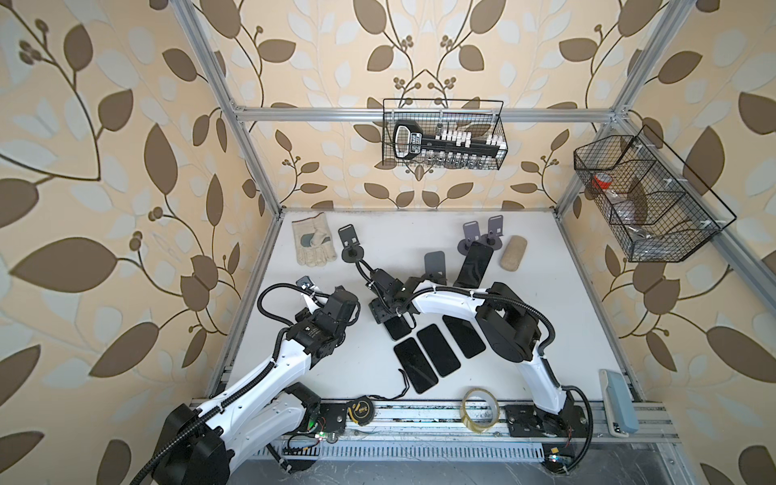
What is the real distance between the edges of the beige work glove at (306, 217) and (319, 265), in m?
0.240
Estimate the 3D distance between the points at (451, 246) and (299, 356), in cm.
70.6
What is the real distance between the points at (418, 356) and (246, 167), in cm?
87.0
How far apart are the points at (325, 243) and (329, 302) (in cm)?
50.6
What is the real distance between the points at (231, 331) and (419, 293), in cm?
68.7
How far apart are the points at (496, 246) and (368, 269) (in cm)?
52.8
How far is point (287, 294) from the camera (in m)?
0.705
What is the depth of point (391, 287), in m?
0.753
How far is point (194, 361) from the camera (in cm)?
79.7
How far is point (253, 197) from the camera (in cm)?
111.5
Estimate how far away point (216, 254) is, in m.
0.879
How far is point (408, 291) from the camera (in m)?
0.692
